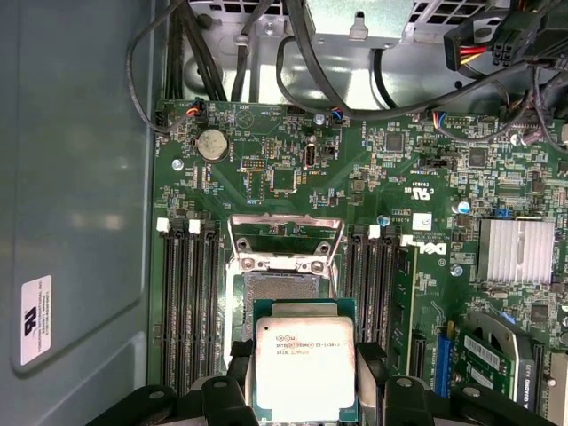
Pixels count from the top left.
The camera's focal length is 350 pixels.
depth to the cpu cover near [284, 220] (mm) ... 240
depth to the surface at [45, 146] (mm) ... 132
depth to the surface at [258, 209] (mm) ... 240
